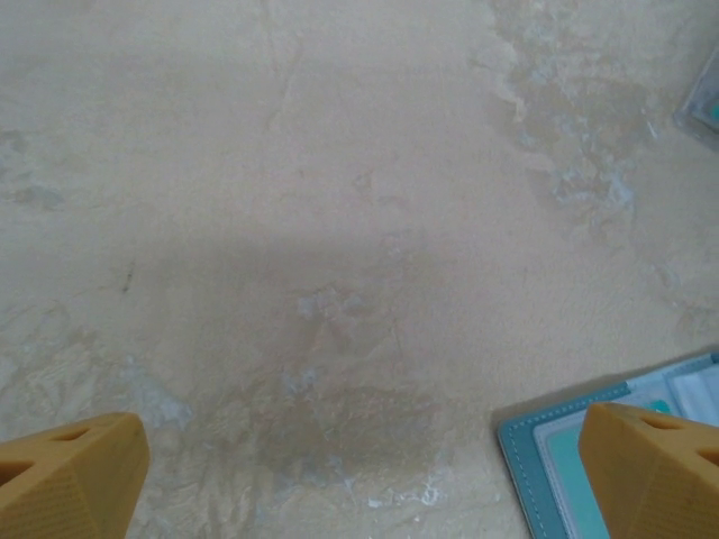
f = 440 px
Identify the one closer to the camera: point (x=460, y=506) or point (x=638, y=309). Of point (x=638, y=309) and point (x=460, y=506), the one nearer the lens is point (x=460, y=506).
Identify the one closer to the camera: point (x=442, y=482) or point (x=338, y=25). Of point (x=338, y=25) and point (x=442, y=482), the one nearer the lens is point (x=442, y=482).
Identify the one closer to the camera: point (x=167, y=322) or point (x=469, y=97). Of point (x=469, y=97) and point (x=167, y=322), the one nearer the lens is point (x=167, y=322).
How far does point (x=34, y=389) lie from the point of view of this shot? Relative to the camera, point (x=34, y=389) sits at a depth of 16.1 cm.
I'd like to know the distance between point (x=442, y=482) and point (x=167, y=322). The 3D distance between point (x=442, y=482) and point (x=167, y=322) comes to 12.2 cm.
